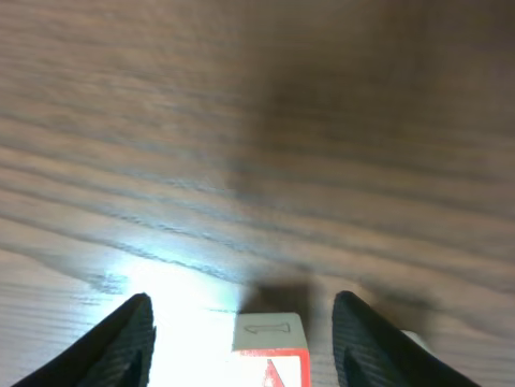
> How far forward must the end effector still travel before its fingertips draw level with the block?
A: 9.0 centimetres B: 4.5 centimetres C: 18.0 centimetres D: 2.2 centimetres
D
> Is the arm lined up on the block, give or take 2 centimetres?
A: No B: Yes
A
